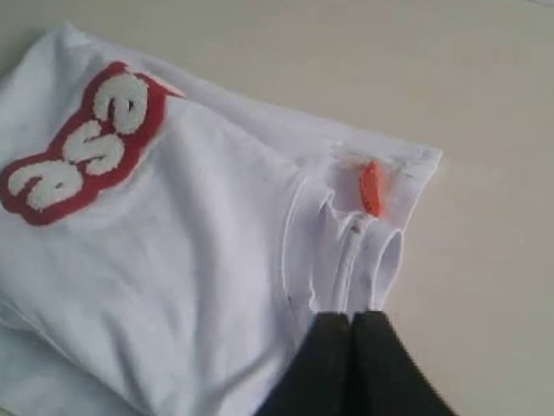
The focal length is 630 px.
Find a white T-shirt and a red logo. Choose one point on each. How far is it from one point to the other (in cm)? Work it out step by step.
White T-shirt: at (161, 224), depth ≈ 38.7 cm
Red logo: at (96, 150), depth ≈ 41.8 cm
Gap in the image plane ≈ 7.0 cm
Depth gap = 41.8 - 38.7 = 3.1 cm
Straight-line distance = √(gap in the image plane² + depth gap²) = √(7.0² + 3.1²) = 7.7 cm
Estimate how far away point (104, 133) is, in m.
0.423
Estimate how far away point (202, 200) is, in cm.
38.9
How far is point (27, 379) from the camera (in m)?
0.350
